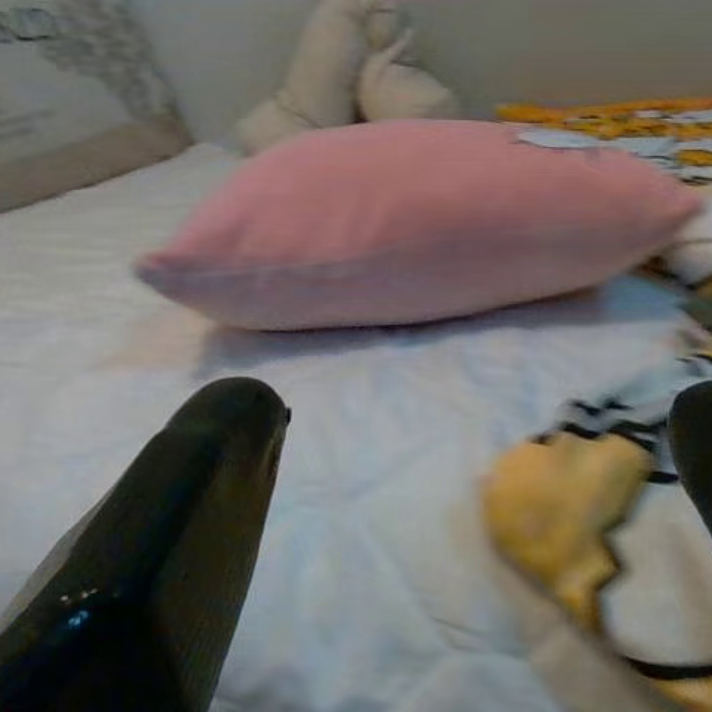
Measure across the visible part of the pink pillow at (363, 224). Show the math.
True size: about 34.8 cm
Edge pixels: (170, 244), (691, 192)
Apparent size = sqrt((691 - 170)^2 + (244 - 192)^2) = 524 px
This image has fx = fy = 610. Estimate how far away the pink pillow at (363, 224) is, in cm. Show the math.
Distance from the camera = focal length * true size / apparent size = 610 * 34.8 / 524 = 40.5 cm
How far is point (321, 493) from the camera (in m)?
0.332
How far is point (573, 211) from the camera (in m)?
0.406
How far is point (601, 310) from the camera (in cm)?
46.9
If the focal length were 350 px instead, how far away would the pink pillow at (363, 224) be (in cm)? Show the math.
Distance from the camera = focal length * true size / apparent size = 350 * 34.8 / 524 = 23.2 cm
